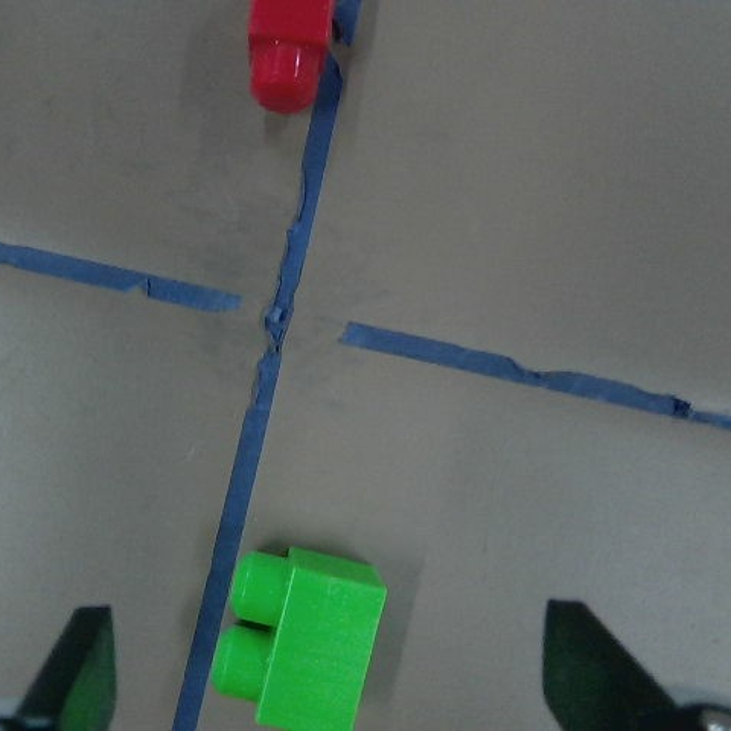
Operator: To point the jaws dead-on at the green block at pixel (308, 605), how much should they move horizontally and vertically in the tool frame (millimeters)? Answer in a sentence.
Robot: Move 1mm to the right and 46mm down.
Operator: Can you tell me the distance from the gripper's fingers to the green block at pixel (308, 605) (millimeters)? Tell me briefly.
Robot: 117mm from the fingertips.
